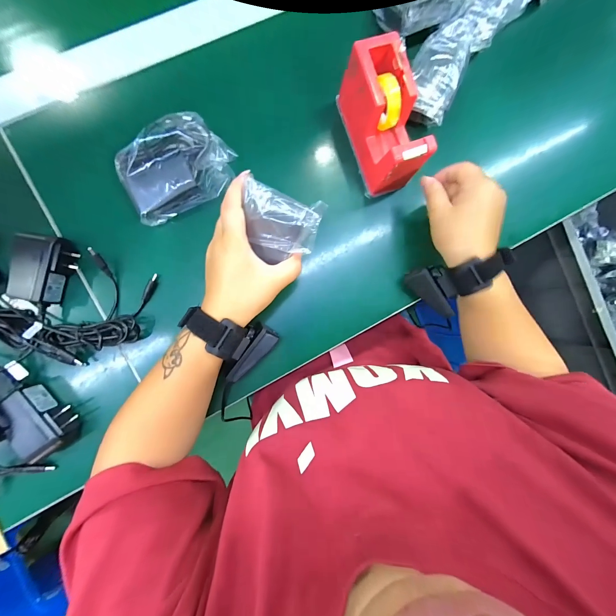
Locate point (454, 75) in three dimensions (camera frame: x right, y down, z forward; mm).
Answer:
(171, -272, 312)

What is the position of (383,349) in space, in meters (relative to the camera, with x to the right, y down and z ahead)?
(0.112, 0.062, 0.398)

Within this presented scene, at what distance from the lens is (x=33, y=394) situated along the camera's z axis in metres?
0.278

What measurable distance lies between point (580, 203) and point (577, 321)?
257 millimetres

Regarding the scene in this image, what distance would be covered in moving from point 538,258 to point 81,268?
75.3cm

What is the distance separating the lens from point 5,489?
0.290 metres

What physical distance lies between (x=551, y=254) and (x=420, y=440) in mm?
537

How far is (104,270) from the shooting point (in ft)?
0.970

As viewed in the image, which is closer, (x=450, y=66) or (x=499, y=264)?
(x=499, y=264)

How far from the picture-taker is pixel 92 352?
30.6 centimetres

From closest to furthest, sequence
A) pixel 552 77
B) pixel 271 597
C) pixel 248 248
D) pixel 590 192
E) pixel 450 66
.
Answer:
pixel 271 597 → pixel 248 248 → pixel 450 66 → pixel 590 192 → pixel 552 77

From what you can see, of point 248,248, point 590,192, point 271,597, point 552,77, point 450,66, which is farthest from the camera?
point 552,77

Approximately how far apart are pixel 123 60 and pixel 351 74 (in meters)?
0.297

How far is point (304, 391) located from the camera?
28.5 centimetres

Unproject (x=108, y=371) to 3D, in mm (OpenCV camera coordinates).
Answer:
(-238, 76, 319)

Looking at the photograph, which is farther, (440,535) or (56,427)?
(56,427)

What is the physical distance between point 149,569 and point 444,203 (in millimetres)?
384

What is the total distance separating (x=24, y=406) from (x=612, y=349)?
84.4cm

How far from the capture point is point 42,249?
10.76 inches

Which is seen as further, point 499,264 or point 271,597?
point 499,264

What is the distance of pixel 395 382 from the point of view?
247 millimetres

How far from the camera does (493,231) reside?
0.883 ft

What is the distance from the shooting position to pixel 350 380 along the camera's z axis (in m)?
0.268
